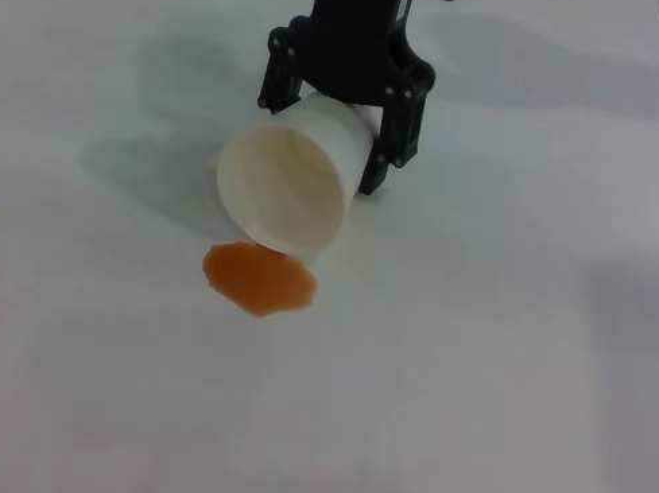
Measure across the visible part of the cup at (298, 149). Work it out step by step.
Actual span ≈ 8.5 cm
Opposite edges: (259, 243), (321, 95)
Span in the image = √((321 - 259)² + (243 - 95)²) = 160 px
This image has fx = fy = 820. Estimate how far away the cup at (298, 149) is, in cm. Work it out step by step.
Distance from the camera = focal length × actual span / span in the image = 820 × 8.5 / 160 = 43.6 cm
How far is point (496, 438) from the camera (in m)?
0.356
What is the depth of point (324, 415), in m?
0.356
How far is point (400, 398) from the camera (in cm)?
36.7
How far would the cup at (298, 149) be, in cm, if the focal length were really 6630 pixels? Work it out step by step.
Distance from the camera = focal length × actual span / span in the image = 6630 × 8.5 / 160 = 352.2 cm
